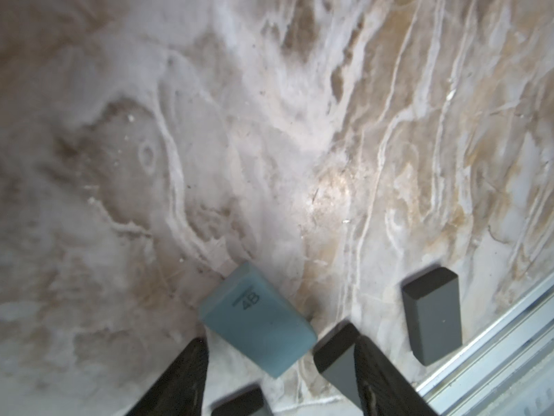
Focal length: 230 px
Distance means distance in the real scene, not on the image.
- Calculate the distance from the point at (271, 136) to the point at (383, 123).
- 4.4 centimetres
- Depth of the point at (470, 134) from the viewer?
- 9.9 centimetres
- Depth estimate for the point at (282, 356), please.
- 9.4 centimetres
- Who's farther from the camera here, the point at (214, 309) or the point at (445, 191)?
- the point at (445, 191)
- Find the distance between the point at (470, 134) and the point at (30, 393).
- 19.6 centimetres
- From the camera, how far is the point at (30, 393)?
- 8.4 centimetres
